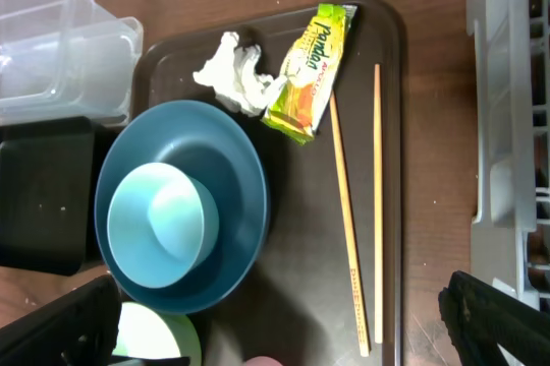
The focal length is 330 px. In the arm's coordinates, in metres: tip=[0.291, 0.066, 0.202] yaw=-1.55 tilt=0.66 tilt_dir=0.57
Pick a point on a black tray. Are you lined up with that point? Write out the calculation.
Black tray: at (286, 313)
Going straight down, the gripper lands at: (368, 249)
Gap right in the picture ≈ -0.075 m
Gap up in the picture ≈ -0.061 m
Picture right, in the arm's axes = (cos(yaw), sin(yaw)) = (cos(-1.55), sin(-1.55)) = (0.021, -1.000)
Picture up, in the arm's axes = (-sin(yaw), cos(yaw)) = (1.000, 0.021)
Move = gap right * picture right + gap up * picture up = -0.075 * (0.021, -1.000) + (-0.061) * (1.000, 0.021) = (-0.063, 0.074) m
Goal = tip + move = (0.291, 0.066) + (-0.063, 0.074) = (0.228, 0.140) m
Length of the move = sqrt((-0.063)^2 + 0.074^2) = 0.097 m
Lined up (within 0.02 m)? 0.097 >= 0.02, so no
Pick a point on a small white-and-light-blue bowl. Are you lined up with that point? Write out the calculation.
Small white-and-light-blue bowl: at (162, 217)
Going straight down, the gripper lands at: (368, 249)
Gap right in the picture ≈ -0.221 m
Gap up in the picture ≈ 0.028 m
Picture right, in the arm's axes = (cos(yaw), sin(yaw)) = (cos(-1.55), sin(-1.55)) = (0.021, -1.000)
Picture up, in the arm's axes = (-sin(yaw), cos(yaw)) = (1.000, 0.021)
Move = gap right * picture right + gap up * picture up = -0.221 * (0.021, -1.000) + 0.028 * (1.000, 0.021) = (0.023, 0.222) m
Goal = tip + move = (0.291, 0.066) + (0.023, 0.222) = (0.314, 0.288) m
Length of the move = sqrt(0.023^2 + 0.222^2) = 0.223 m
Lined up (within 0.02 m)? 0.223 >= 0.02, so no
